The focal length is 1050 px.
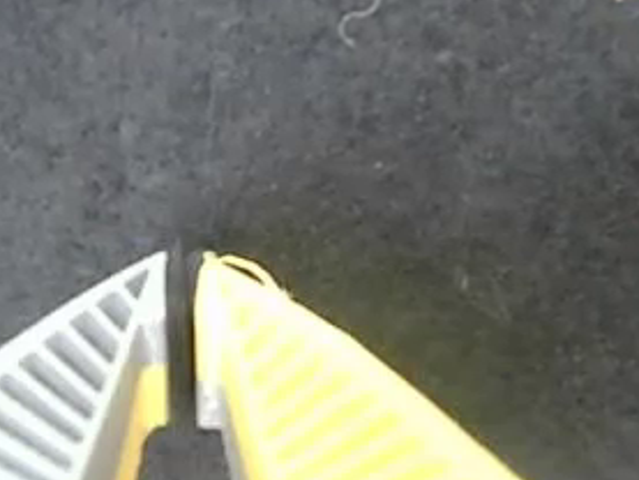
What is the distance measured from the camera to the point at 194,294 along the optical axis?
0.13 metres

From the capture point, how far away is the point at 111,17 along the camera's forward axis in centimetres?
11.3

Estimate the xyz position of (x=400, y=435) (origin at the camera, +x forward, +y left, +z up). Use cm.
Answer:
(9.7, -0.7, -1.7)

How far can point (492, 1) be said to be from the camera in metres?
0.12

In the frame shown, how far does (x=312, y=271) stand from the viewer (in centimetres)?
12.6

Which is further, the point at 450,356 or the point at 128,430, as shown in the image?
the point at 450,356

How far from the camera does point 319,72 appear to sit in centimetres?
11.7

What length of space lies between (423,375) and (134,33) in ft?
0.18

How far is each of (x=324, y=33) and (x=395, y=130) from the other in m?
0.01

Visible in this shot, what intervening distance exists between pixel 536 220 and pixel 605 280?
11 millimetres

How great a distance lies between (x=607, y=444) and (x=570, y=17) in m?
0.05

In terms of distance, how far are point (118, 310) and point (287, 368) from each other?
0.02 metres

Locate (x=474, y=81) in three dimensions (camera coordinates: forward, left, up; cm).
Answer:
(11.8, -1.7, 1.8)

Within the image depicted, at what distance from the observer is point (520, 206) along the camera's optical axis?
125 mm

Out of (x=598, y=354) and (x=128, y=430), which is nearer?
(x=128, y=430)

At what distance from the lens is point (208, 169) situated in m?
0.12

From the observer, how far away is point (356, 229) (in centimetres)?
12.5

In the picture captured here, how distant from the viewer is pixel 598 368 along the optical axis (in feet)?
0.44

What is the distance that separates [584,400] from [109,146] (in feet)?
0.22

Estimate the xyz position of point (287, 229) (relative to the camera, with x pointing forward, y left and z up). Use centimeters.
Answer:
(12.4, 0.4, 0.1)
